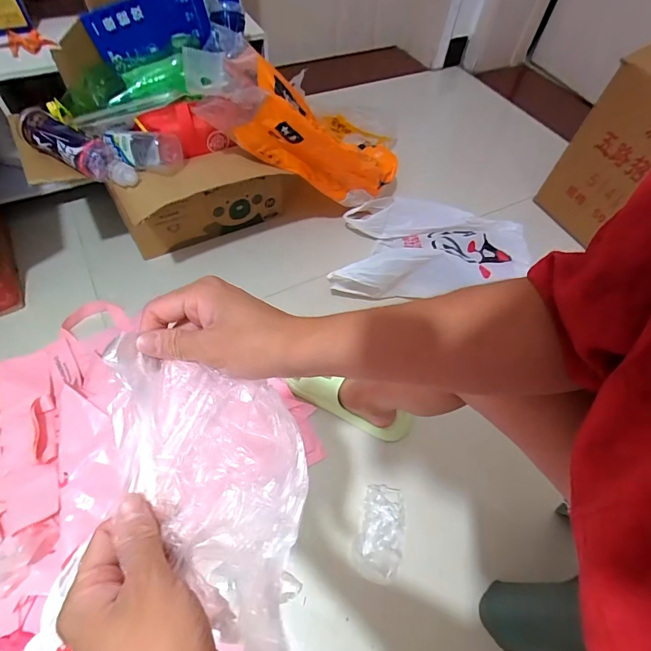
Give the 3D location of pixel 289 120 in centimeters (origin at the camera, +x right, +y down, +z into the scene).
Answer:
(-6.9, -39.2, 73.0)

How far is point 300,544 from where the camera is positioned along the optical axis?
63.9cm

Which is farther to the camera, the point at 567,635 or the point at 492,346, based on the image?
the point at 567,635

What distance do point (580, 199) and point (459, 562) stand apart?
96.6 centimetres

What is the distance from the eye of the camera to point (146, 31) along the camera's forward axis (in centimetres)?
82.9

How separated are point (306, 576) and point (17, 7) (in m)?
1.326

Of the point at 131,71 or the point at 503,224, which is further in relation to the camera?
the point at 503,224

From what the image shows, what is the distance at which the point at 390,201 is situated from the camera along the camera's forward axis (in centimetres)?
106.9

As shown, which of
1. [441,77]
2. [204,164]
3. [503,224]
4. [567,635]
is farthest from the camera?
[441,77]

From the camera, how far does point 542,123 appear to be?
1706mm

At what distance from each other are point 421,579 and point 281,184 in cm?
94.6

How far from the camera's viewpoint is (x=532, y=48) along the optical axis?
5.435 feet

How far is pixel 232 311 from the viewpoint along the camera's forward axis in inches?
9.63

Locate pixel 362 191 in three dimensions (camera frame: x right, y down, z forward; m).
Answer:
(0.096, -0.350, 1.004)

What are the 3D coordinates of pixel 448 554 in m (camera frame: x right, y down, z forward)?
(0.209, 0.390, 0.651)

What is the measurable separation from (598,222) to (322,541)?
1.061 metres

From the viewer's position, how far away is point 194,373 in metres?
0.262

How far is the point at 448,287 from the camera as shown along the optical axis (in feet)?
2.998

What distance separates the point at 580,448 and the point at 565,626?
0.406 metres

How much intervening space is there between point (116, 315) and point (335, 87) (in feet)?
4.351

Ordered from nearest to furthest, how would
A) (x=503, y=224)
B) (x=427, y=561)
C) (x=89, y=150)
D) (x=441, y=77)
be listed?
(x=427, y=561) < (x=89, y=150) < (x=503, y=224) < (x=441, y=77)

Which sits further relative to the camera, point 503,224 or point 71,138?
point 503,224

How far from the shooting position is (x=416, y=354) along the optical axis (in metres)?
0.260
